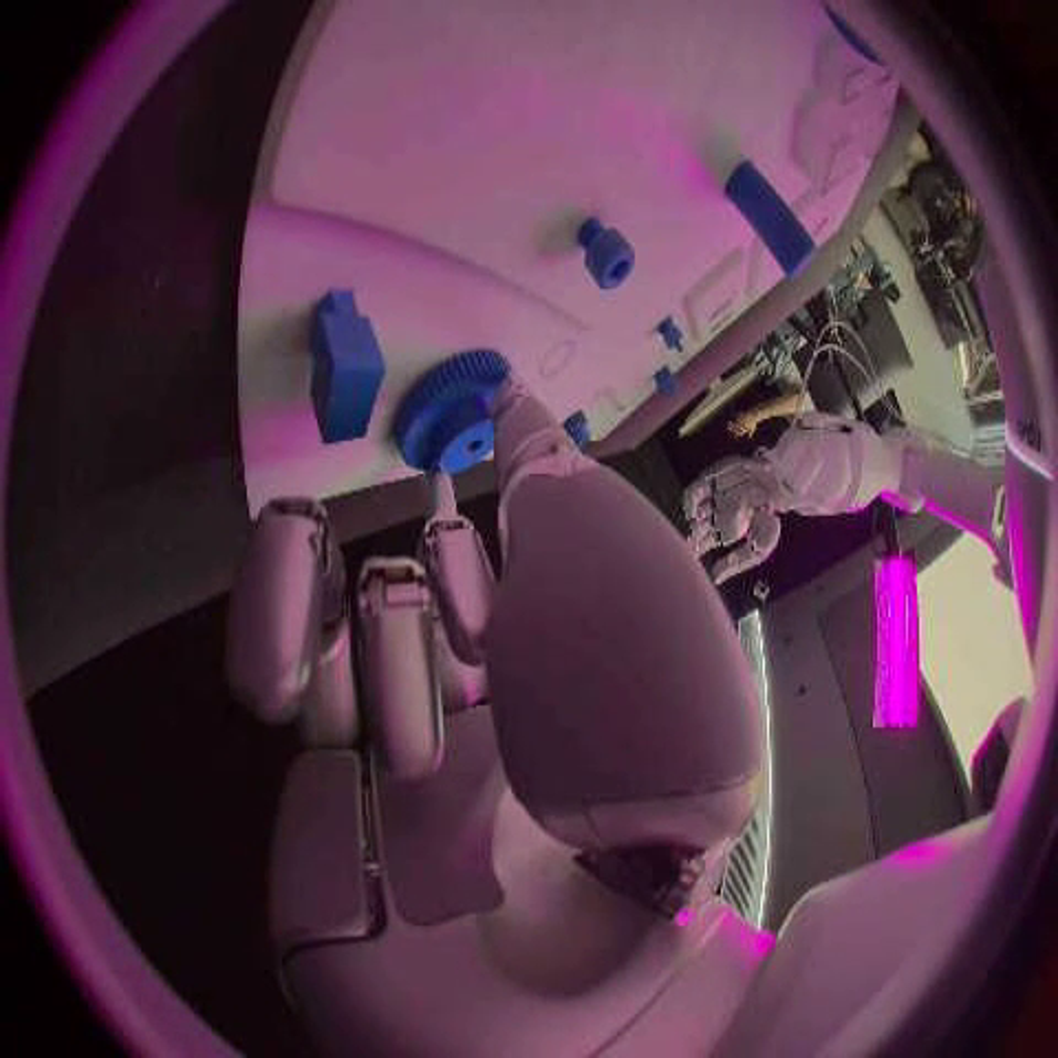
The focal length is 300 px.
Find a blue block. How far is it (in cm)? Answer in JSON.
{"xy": [347, 358], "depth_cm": 5.2}
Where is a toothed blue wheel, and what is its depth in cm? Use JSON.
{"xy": [441, 424], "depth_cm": 11.4}
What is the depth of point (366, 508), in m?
0.179
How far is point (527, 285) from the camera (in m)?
0.093
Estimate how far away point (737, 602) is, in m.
2.298
